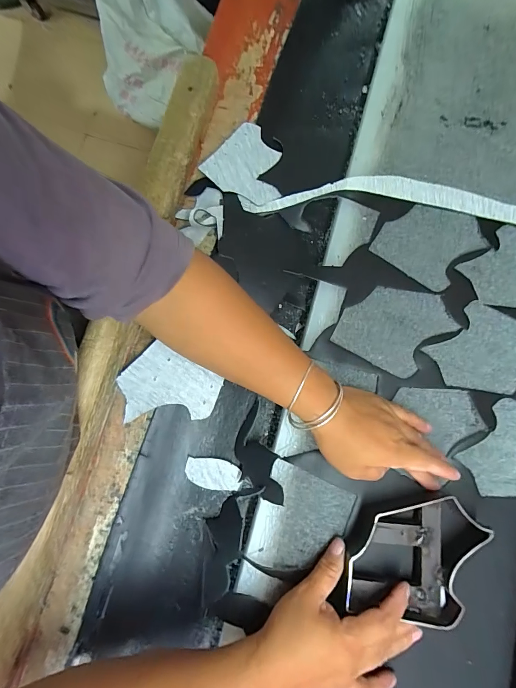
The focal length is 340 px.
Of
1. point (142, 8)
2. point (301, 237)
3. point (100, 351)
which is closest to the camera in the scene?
point (100, 351)

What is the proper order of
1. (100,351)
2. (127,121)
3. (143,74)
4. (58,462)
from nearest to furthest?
(58,462) < (100,351) < (143,74) < (127,121)

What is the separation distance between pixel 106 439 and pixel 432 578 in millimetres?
369

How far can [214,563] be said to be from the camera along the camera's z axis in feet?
1.218

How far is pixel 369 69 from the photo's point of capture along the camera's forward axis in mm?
481

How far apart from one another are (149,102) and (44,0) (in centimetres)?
56.0

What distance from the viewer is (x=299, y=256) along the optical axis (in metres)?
0.426

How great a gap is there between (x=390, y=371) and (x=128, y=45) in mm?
1426

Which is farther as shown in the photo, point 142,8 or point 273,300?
point 142,8

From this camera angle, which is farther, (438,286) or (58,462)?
(438,286)

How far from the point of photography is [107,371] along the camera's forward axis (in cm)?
37.5

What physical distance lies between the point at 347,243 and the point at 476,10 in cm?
38.0

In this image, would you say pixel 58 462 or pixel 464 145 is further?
pixel 464 145

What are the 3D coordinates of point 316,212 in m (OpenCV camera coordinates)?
(0.079, -0.175, 0.437)

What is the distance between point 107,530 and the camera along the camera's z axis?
0.383 meters

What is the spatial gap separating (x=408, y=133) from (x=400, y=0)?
22.0 centimetres

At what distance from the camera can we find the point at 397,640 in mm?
332

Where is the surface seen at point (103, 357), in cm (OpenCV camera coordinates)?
(-16.2, 1.3, 36.5)

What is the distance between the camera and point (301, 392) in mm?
321

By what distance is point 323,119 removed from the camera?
45.7 cm

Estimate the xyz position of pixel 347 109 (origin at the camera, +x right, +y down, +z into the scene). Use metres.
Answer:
(0.129, -0.337, 0.465)

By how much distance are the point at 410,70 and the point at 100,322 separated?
0.515 m

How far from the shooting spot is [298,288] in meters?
0.428
